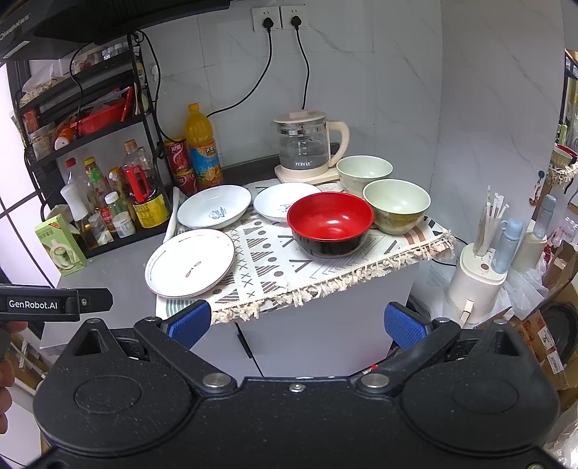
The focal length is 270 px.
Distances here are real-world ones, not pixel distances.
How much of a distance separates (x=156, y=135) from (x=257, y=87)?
333mm

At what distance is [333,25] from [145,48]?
1.891 ft

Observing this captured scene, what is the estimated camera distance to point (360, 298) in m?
0.636

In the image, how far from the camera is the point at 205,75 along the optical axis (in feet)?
2.097

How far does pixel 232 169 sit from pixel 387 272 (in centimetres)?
56.9

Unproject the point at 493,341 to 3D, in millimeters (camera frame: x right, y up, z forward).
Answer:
(66, -34, 67)

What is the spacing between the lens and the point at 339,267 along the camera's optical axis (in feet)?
1.655

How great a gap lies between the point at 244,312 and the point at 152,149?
17.44 inches

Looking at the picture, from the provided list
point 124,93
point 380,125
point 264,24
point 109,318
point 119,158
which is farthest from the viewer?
point 380,125

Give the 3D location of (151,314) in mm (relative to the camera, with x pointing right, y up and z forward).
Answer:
(-275, -145, 442)

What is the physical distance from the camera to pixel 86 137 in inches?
18.06

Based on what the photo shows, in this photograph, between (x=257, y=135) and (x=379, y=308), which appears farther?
(x=257, y=135)

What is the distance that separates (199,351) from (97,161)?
0.631 meters

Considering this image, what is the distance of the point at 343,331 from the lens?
0.703m

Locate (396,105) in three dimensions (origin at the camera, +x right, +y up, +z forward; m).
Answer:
(0.393, 0.522, 0.916)

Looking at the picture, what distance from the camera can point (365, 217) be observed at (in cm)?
51.6

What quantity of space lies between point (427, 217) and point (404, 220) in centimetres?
13.3

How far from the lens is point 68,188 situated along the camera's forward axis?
49.6 centimetres

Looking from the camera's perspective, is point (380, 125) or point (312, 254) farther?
point (380, 125)

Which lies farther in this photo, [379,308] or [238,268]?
[379,308]

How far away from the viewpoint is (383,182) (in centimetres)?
60.0

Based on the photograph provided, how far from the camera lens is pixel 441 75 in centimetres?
89.2

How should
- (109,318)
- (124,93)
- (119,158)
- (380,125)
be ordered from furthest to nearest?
(380,125) → (119,158) → (124,93) → (109,318)
